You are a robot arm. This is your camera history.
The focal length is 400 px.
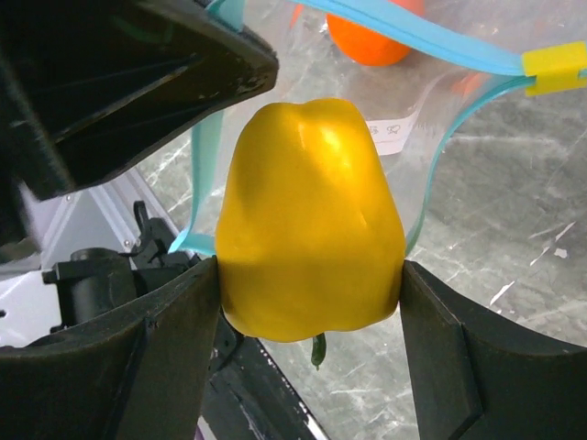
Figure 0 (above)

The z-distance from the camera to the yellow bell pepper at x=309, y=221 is 13cm.
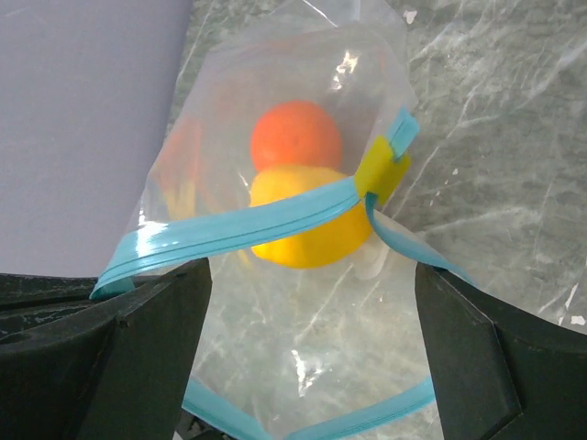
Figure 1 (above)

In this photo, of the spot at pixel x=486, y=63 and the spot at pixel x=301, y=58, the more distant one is the spot at pixel x=301, y=58.
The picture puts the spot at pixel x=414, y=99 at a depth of 30cm.
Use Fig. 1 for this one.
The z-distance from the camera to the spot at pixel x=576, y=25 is 24cm.
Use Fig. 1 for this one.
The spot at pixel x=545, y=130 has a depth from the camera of 25cm.
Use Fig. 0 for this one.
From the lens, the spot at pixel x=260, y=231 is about 13cm away.
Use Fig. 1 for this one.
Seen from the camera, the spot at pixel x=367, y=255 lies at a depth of 34cm.
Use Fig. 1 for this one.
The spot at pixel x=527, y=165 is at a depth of 26cm.
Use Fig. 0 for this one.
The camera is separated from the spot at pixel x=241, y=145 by 14cm.
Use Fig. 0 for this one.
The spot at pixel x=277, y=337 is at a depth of 13cm.
